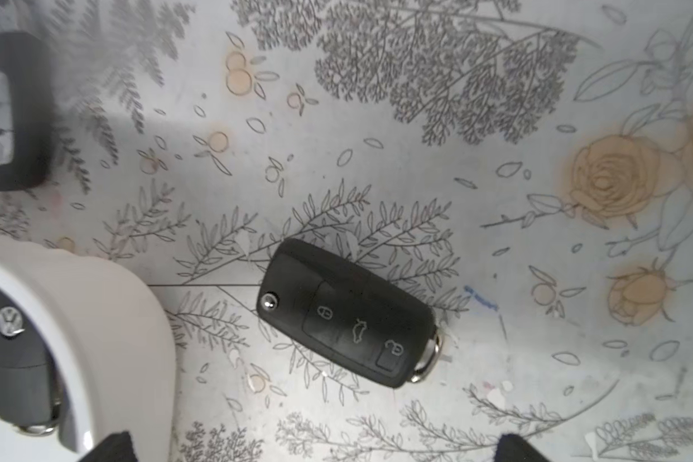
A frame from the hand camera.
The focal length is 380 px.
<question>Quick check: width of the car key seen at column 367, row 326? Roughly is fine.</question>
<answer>33 mm</answer>
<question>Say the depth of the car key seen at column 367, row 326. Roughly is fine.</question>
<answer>134 mm</answer>
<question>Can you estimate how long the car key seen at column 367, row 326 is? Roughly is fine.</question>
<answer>72 mm</answer>
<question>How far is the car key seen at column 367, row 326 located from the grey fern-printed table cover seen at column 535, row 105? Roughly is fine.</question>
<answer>94 mm</answer>
